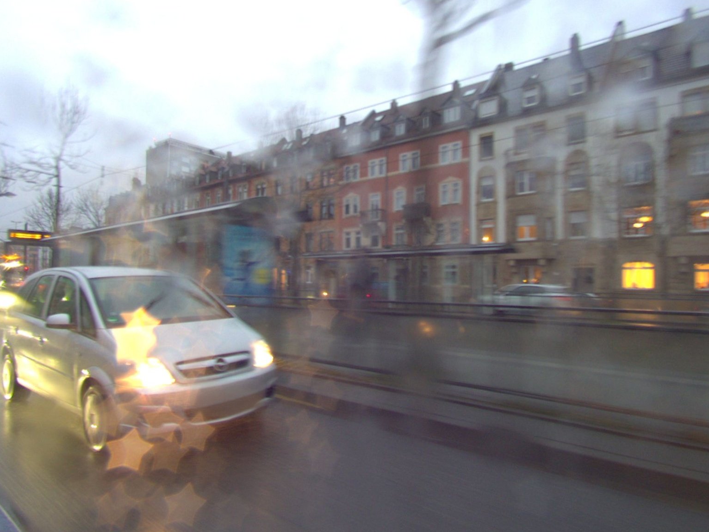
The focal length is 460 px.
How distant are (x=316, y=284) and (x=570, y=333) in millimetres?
11602

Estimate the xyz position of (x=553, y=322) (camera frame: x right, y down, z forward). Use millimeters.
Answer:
(6584, 1831, 15444)

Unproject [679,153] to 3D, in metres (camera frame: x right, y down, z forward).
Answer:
(20.55, -6.90, 29.83)

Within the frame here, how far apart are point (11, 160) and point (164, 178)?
49.9ft

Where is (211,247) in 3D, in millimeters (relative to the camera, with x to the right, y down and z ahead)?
(-2490, -325, 7967)

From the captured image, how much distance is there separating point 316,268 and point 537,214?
2118 centimetres

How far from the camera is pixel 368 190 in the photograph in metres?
47.1

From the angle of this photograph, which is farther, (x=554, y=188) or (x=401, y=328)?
(x=554, y=188)

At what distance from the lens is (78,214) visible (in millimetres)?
39094

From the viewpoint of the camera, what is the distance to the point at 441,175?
41.8m

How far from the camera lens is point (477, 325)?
14673 mm

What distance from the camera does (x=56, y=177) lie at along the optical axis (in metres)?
15.4

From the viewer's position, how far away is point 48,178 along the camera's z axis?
47.2 ft

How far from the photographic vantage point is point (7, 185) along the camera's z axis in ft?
76.4

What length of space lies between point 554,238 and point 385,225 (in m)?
15.9

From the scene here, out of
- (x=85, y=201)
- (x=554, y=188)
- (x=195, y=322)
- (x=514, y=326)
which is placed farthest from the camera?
(x=85, y=201)

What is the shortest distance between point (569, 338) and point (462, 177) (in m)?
29.5

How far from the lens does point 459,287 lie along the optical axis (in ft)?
132

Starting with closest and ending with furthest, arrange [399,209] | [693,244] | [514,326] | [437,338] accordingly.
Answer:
[437,338] → [514,326] → [693,244] → [399,209]

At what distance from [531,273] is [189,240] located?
3271cm

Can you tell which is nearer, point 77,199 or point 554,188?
point 554,188

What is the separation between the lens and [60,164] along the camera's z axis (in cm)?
1534
